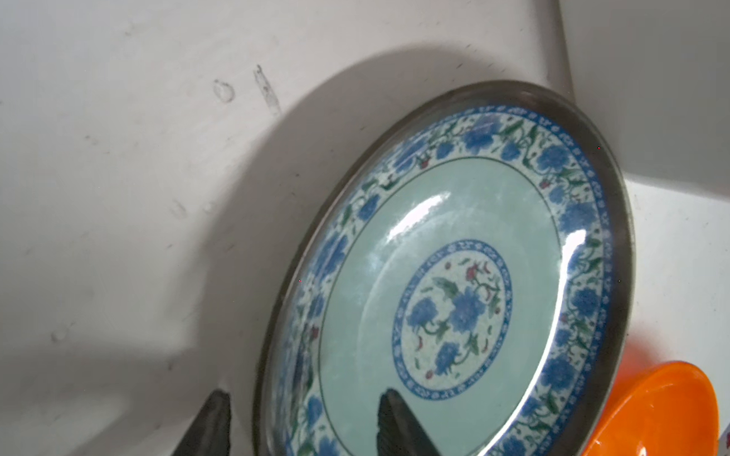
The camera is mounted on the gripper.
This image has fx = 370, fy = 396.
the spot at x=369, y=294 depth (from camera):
11.9 centimetres
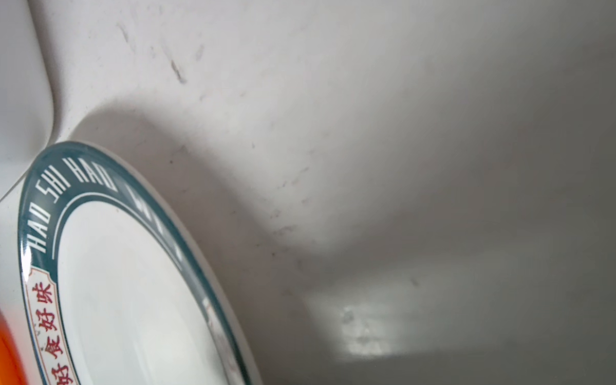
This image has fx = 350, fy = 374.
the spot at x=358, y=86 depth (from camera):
7.0 centimetres
